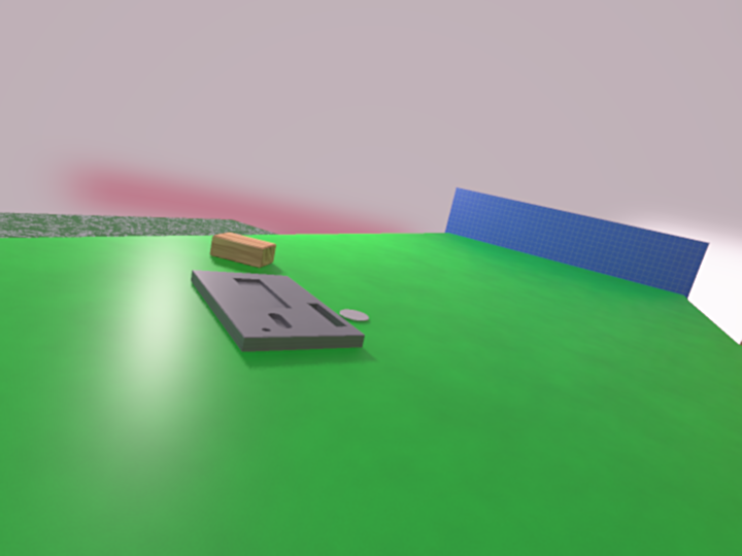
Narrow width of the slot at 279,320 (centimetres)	0.9
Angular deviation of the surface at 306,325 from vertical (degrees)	90
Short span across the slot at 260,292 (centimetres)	2.3
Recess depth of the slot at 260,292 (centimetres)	0.3
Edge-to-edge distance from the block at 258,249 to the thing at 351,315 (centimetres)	12.4
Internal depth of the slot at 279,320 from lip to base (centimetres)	0.4
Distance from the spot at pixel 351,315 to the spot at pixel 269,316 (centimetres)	8.4
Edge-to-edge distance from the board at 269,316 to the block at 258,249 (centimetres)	5.3
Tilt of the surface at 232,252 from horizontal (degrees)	90
